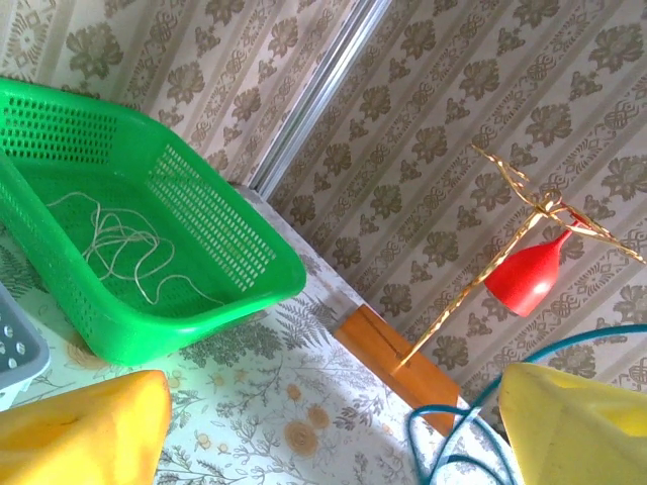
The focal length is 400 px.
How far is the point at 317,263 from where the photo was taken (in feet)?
2.48

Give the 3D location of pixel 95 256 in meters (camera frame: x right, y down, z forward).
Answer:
(-0.254, 0.014, 0.428)

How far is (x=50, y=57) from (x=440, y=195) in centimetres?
61.2

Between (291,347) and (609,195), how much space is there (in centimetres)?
53.4

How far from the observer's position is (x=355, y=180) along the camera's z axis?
2.657ft

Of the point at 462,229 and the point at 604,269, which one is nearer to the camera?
the point at 604,269

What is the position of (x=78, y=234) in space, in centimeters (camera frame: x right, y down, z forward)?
(-28.0, -0.9, 44.0)

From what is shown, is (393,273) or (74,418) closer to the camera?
(74,418)

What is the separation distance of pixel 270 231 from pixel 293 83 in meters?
0.40

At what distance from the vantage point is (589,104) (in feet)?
1.99

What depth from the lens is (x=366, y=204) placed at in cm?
80.1

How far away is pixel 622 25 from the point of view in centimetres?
58.2

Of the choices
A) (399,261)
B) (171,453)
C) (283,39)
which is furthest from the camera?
(399,261)

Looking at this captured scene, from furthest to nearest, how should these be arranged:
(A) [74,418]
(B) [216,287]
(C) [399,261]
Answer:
(C) [399,261] > (B) [216,287] > (A) [74,418]

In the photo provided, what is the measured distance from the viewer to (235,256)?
52.5 cm

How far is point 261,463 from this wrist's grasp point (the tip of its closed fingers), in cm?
31.9

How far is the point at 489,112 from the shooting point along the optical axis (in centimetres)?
67.8

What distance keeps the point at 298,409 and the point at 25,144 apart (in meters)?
0.45

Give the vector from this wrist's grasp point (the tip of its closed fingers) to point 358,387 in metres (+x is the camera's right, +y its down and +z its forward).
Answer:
(0.040, 0.159, 0.434)

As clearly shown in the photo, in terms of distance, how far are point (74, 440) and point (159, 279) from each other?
42.8 centimetres

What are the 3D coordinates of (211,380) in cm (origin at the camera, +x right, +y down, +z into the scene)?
(-11.7, 14.0, 39.9)

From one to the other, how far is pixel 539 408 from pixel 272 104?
0.78 metres

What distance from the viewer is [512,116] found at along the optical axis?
0.66 meters

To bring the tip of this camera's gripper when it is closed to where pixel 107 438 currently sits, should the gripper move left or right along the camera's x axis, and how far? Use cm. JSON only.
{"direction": "left", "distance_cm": 4.1}

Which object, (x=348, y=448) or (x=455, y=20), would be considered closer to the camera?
(x=348, y=448)

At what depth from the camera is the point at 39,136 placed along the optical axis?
47.5 cm

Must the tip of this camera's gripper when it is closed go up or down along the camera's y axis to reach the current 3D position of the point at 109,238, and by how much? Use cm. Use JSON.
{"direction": "up", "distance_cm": 3.9}
